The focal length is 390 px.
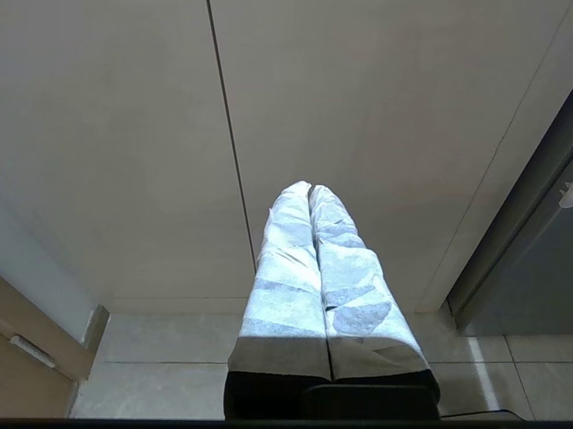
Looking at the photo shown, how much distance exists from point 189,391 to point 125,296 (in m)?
0.315

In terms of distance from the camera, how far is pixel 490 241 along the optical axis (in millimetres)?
890

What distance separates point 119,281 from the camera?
3.317 feet

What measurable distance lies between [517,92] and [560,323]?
762 mm

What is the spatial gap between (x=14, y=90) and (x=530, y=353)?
132.4 centimetres

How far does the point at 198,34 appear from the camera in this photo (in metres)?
0.506

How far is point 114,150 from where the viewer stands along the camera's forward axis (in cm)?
65.7

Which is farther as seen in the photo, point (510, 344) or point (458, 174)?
point (510, 344)

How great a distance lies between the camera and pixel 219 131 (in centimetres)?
63.0

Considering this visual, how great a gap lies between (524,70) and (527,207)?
29.2cm

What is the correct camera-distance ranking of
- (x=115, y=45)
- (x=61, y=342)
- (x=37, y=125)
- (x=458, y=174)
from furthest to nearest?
(x=61, y=342)
(x=458, y=174)
(x=37, y=125)
(x=115, y=45)

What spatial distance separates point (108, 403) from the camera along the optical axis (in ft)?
3.339

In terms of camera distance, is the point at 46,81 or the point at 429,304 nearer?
the point at 46,81

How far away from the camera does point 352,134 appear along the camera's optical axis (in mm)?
638

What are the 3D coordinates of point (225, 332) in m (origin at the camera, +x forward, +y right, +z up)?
(1.135, -0.179, -0.341)

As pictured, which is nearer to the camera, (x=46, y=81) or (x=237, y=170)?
(x=46, y=81)

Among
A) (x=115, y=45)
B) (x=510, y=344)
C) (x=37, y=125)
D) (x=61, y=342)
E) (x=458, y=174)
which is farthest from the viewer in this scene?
(x=510, y=344)

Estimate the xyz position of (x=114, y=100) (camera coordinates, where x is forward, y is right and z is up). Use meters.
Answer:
(0.580, -0.259, 0.172)

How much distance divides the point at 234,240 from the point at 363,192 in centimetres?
30.4

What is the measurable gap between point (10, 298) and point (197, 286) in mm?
419

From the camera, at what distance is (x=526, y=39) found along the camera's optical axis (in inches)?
20.59

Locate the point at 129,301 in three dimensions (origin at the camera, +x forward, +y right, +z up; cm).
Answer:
(110.0, -44.8, -24.6)

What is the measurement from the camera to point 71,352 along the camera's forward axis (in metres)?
0.982
